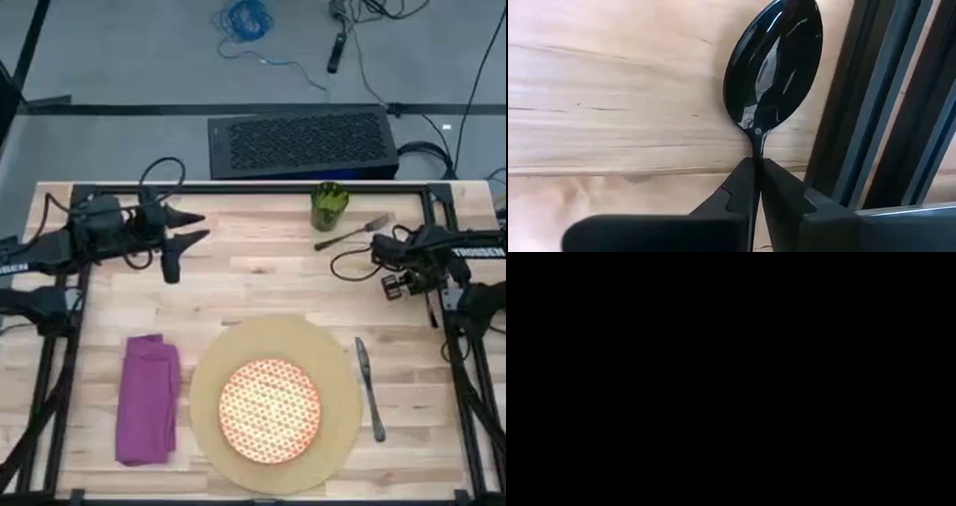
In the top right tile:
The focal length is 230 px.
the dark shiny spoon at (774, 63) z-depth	8.3 cm
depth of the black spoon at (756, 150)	9.5 cm
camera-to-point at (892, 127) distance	12.7 cm
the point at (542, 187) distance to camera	7.7 cm
